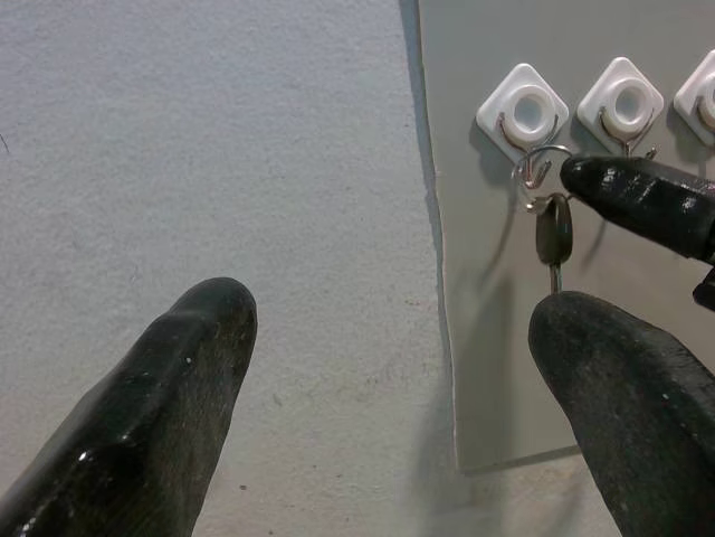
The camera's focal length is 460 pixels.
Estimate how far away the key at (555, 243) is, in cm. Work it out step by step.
Physical size ≈ 1.9 cm
Opposite edges: (536, 243), (572, 243)
Apparent size = 572 - 536 = 36 px
Depth = focal length × physical size / apparent size = 460 × 1.9 / 36 = 24.3 cm
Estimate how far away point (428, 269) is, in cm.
26.3
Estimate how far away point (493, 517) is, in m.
0.298
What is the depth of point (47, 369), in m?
0.233
